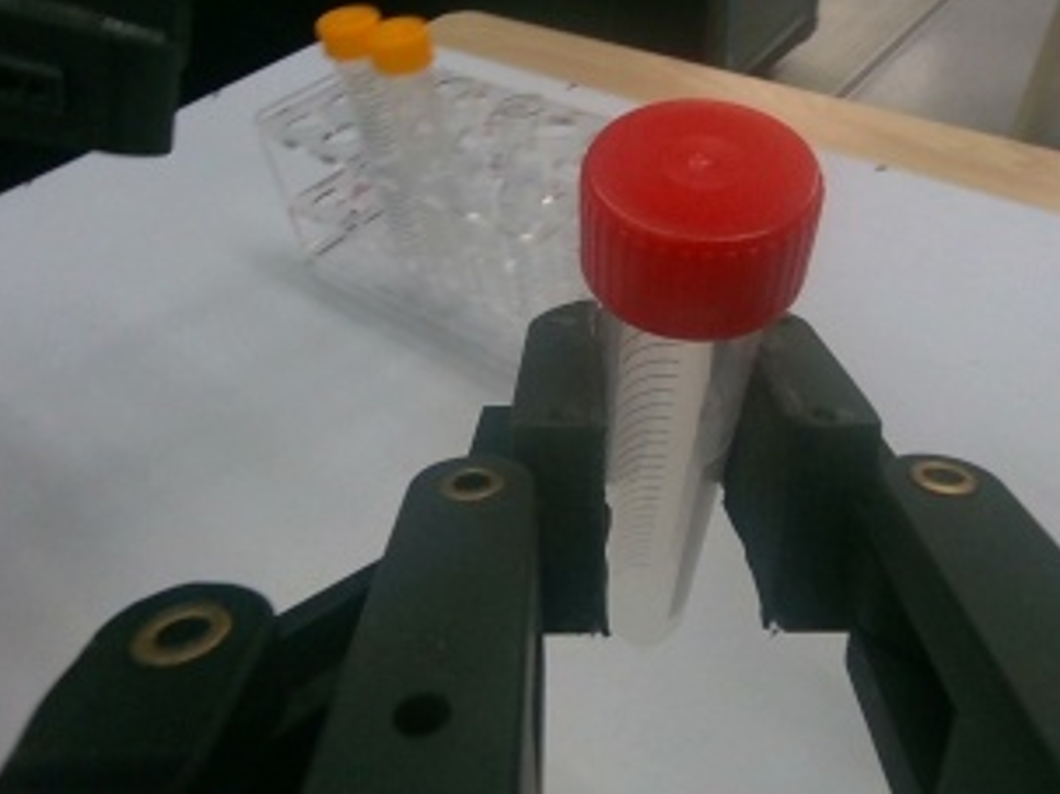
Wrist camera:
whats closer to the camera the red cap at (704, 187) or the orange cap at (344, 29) The red cap
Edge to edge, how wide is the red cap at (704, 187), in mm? 20 millimeters
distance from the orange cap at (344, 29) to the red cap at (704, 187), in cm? 23.5 centimeters
